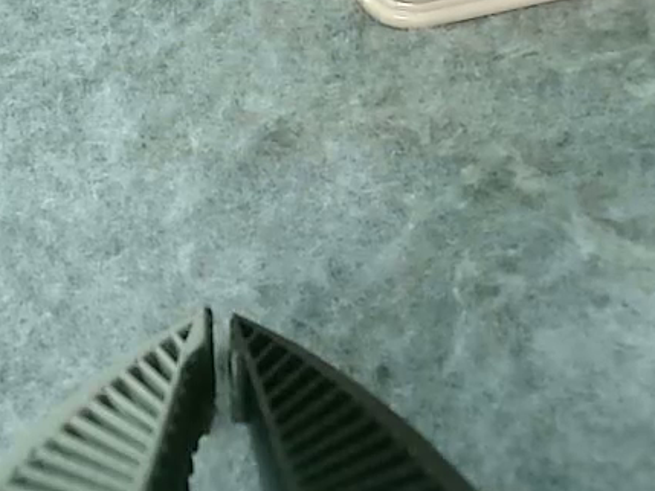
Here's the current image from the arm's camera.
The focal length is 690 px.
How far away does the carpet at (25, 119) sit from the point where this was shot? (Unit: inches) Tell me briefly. About 6.9 inches from the camera.
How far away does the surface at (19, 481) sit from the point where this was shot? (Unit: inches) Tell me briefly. About 3.3 inches from the camera.
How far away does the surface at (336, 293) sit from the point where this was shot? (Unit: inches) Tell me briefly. About 6.2 inches from the camera.
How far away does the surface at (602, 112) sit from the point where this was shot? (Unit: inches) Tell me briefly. About 6.7 inches from the camera.
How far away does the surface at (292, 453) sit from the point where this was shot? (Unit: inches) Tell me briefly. About 3.6 inches from the camera.
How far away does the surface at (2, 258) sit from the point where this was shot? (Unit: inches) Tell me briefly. About 6.4 inches from the camera.
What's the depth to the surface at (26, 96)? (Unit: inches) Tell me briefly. It's 7.0 inches away.
